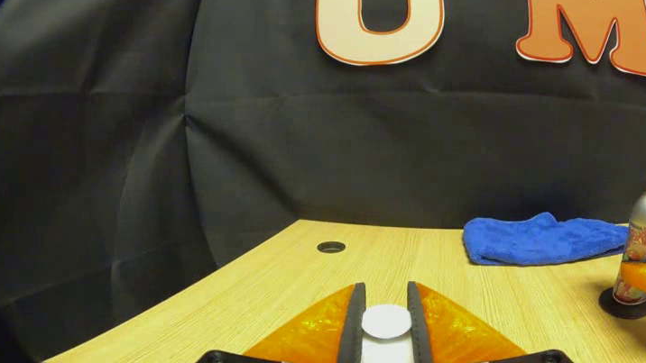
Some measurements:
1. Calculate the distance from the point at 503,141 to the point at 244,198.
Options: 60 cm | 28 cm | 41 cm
60 cm
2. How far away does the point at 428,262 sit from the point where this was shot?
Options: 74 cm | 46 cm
46 cm
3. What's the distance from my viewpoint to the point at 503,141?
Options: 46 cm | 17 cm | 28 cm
46 cm
